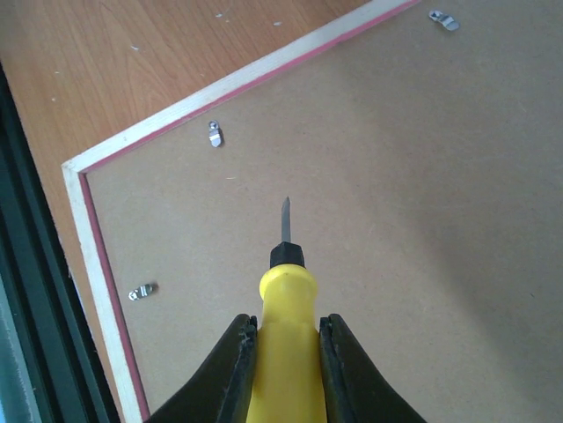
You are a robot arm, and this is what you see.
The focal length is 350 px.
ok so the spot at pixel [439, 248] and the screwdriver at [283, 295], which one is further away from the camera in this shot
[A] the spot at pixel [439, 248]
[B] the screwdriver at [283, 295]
A
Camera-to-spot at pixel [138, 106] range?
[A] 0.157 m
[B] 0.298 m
B
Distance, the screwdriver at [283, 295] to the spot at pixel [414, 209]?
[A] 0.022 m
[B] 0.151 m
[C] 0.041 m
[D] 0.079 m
B
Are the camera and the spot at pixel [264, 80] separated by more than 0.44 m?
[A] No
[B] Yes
A
